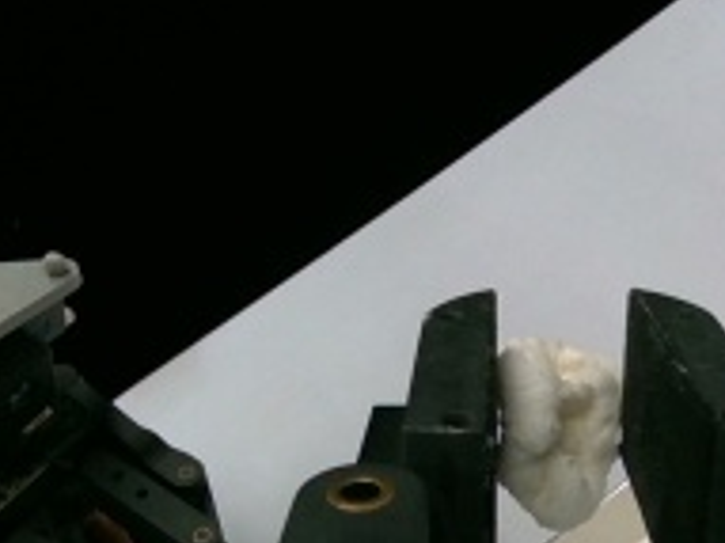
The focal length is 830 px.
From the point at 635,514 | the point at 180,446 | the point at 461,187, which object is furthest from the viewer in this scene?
the point at 461,187

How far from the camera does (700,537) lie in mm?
71

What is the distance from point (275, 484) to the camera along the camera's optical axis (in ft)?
1.251

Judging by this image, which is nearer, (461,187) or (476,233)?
(476,233)

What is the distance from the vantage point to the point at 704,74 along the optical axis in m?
0.459

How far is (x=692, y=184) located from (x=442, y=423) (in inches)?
13.57

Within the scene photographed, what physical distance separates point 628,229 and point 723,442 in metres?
0.328

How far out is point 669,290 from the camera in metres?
0.328

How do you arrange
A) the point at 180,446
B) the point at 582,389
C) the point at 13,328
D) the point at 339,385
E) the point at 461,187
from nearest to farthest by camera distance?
the point at 582,389 → the point at 13,328 → the point at 339,385 → the point at 180,446 → the point at 461,187

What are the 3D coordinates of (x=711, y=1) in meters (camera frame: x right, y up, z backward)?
(0.236, 0.183, -0.534)

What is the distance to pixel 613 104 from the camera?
1.622 ft

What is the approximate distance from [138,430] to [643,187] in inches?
10.53

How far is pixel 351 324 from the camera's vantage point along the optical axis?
1.508 feet

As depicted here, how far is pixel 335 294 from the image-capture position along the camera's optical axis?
1.643 feet

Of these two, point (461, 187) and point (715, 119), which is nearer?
point (715, 119)

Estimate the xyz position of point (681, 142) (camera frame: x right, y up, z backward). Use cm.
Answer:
(16.7, 6.8, -41.4)

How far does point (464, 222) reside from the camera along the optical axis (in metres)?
0.482

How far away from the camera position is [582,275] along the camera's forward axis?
371mm

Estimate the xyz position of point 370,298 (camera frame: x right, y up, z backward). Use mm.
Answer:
(6, -15, -470)

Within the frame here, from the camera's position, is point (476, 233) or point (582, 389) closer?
point (582, 389)

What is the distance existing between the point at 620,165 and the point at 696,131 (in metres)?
0.043

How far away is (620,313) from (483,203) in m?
0.165

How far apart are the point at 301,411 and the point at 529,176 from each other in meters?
0.189
